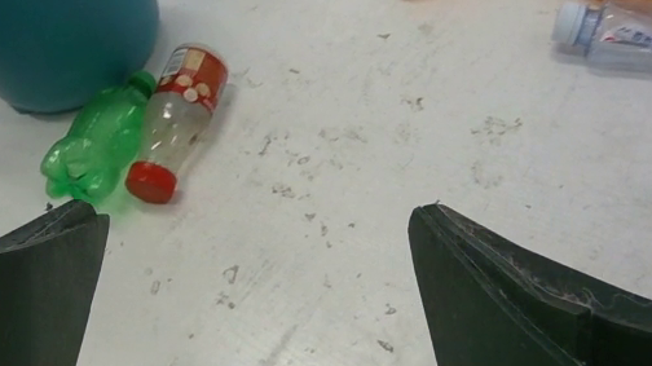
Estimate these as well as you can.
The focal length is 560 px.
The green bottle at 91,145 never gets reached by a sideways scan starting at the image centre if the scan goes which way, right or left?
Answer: Right
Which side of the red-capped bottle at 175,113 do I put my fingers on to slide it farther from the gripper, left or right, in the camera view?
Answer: Right
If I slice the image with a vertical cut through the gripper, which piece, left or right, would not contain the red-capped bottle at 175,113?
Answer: Right
